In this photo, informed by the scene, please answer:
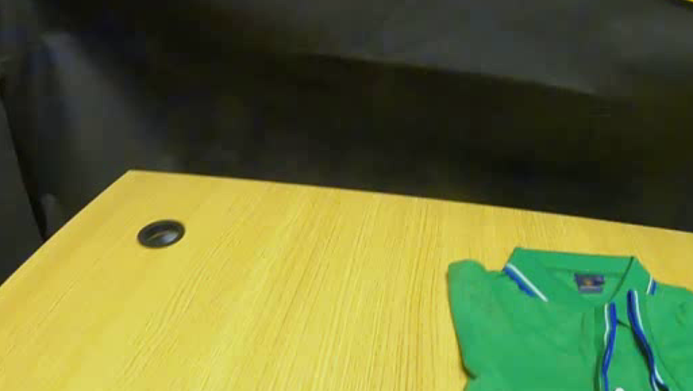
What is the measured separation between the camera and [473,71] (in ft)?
1.382

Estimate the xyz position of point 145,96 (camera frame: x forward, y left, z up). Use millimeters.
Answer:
(507, 266, 148)

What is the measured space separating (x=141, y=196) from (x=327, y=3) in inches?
13.93

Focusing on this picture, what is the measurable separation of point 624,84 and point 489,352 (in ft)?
1.148

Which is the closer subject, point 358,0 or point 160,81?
point 358,0

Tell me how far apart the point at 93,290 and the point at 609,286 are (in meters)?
0.521

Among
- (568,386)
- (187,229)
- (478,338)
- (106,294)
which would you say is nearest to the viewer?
(568,386)

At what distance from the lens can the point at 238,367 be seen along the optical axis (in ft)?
1.018

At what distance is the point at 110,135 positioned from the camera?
544 mm

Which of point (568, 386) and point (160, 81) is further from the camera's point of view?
point (160, 81)

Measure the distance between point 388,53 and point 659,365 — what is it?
0.423 meters

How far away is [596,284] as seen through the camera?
357mm

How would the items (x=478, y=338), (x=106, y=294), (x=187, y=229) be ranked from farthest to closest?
(x=187, y=229) > (x=106, y=294) > (x=478, y=338)

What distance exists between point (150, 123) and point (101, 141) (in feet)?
0.314

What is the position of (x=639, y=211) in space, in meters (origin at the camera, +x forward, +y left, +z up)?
(0.461, -0.372, -0.015)

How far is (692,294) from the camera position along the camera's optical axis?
1.067 ft

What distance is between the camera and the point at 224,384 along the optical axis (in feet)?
0.969

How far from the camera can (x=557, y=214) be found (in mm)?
486

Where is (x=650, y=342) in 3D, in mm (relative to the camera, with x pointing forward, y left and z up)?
(274, -249, -137)

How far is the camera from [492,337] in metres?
0.317

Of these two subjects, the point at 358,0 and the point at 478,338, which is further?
the point at 358,0

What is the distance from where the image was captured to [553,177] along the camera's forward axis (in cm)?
46.5

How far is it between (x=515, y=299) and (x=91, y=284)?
42.8 centimetres
